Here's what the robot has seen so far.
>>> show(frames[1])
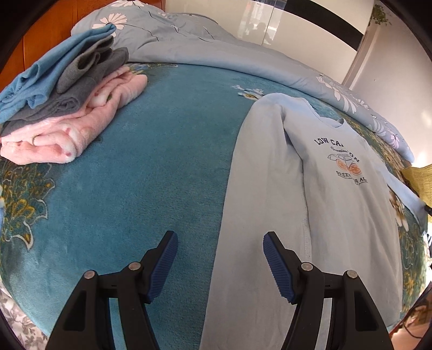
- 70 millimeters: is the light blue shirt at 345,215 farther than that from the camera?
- yep
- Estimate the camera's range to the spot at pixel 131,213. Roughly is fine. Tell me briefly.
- Around 135 millimeters.
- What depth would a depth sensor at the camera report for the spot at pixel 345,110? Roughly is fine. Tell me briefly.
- Roughly 453 millimeters from the viewpoint.
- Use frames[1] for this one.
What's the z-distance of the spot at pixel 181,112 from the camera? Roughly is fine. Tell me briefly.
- Looks like 241 millimeters.
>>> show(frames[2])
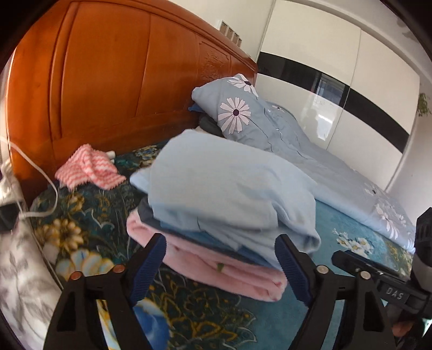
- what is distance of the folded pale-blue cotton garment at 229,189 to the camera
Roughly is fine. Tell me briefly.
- Roughly 195 millimeters.
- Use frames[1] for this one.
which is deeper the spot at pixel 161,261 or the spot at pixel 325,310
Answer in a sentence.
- The spot at pixel 325,310 is further.
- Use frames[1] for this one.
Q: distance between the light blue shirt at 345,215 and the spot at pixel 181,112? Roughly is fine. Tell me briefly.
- Close to 285 millimeters.
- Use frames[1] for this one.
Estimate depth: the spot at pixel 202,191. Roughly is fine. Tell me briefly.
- Estimated at 163 millimeters.
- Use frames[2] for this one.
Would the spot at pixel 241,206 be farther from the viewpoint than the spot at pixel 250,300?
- nope
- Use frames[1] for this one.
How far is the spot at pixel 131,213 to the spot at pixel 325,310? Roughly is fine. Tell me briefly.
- About 211 millimeters, straight-line.
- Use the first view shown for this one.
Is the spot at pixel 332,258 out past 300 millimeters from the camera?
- nope
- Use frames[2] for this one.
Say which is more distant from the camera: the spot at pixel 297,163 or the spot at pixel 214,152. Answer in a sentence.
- The farther one is the spot at pixel 297,163.
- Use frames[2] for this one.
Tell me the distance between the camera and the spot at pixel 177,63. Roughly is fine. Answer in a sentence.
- The spot at pixel 177,63 sits about 477 millimeters away.
